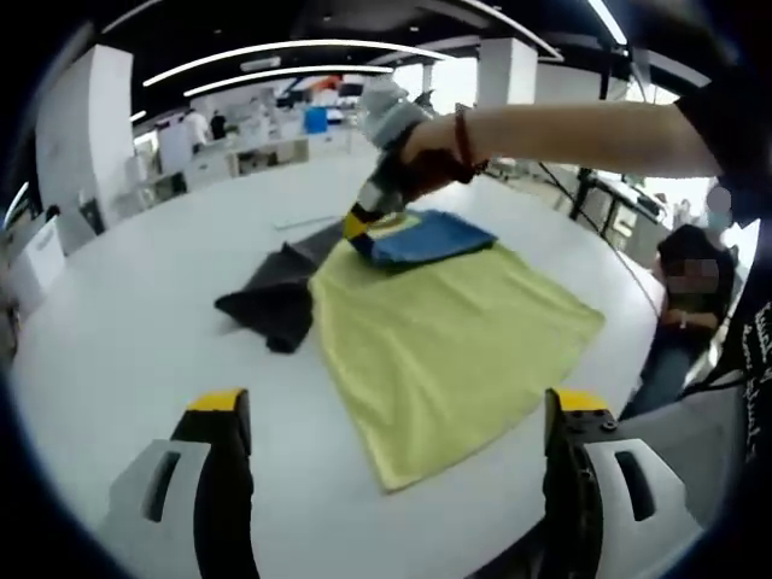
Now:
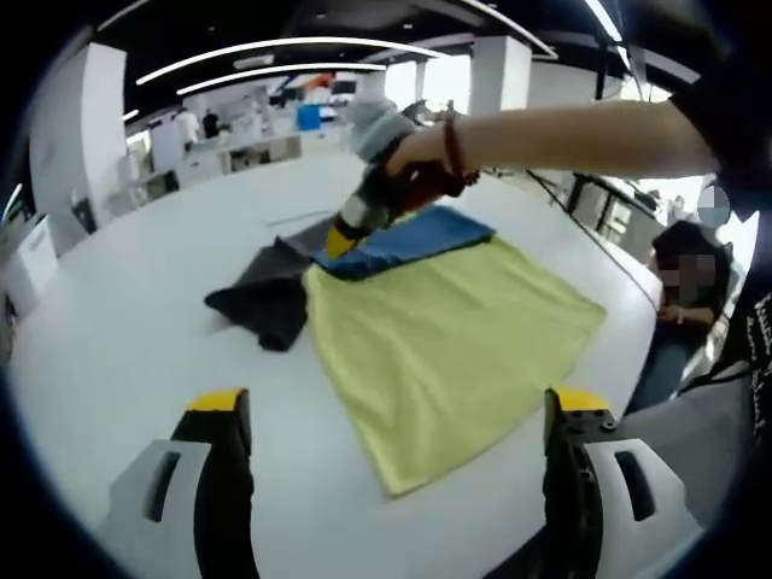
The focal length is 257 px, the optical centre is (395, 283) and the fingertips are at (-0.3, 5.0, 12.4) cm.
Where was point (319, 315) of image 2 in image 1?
[324, 319]
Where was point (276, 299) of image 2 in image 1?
[283, 304]
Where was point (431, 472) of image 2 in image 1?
[425, 469]
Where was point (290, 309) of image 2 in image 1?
[296, 313]
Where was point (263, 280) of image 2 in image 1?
[271, 285]
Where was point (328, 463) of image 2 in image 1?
[329, 460]
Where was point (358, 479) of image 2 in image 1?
[357, 477]
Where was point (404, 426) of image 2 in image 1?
[402, 425]
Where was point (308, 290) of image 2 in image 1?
[314, 294]
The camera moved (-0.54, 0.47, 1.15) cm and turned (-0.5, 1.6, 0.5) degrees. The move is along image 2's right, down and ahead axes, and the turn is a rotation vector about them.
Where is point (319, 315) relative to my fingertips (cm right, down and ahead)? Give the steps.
Same point in image 1: (324, 319)
Lens distortion: small
With the camera's turn undone = (324, 319) rotated by (0.5, -1.6, -0.5) degrees = (317, 318)
Parallax in y = 318 - 315 = 3 px, too small to triangulate
Depth by eye ~ 25.9 cm
Right of the camera ~ -7.9 cm
Down from the camera ~ 3.3 cm
Offset = (right, down, depth) - fingertips = (-7.9, 3.3, 25.9) - (-0.3, 5.0, 12.4) = (-7.6, -1.7, 13.5) cm
If I closed now, would that point be between the fingertips? no
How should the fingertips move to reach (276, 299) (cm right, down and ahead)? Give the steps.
Same point in image 1: (283, 304)
Lens distortion: small
With the camera's turn undone = (283, 304) rotated by (0.5, -1.6, -0.5) degrees = (275, 303)
Parallax in y = 303 - 299 = 4 px, too small to triangulate
Depth by eye ~ 26.8 cm
Right of the camera ~ -13.4 cm
Down from the camera ~ 1.9 cm
Offset = (right, down, depth) - fingertips = (-13.4, 1.9, 26.8) - (-0.3, 5.0, 12.4) = (-13.1, -3.1, 14.4) cm
If I closed now, would that point be between the fingertips? no
